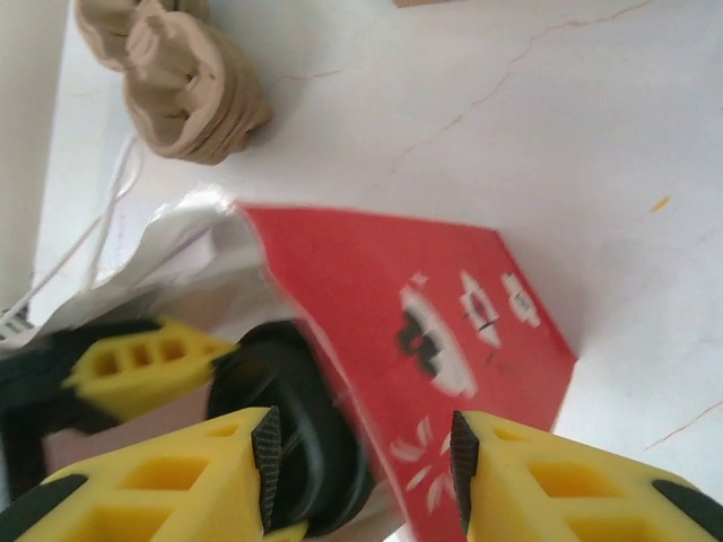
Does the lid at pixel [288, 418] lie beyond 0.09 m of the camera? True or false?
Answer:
true
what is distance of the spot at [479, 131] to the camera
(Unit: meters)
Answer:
roughly 0.333 m
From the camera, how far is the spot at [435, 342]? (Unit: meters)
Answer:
roughly 0.155 m
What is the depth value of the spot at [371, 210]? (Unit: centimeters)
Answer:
roughly 38.1 cm
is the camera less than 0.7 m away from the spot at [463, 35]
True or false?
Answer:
true
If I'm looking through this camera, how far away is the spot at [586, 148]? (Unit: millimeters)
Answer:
roughly 298 mm
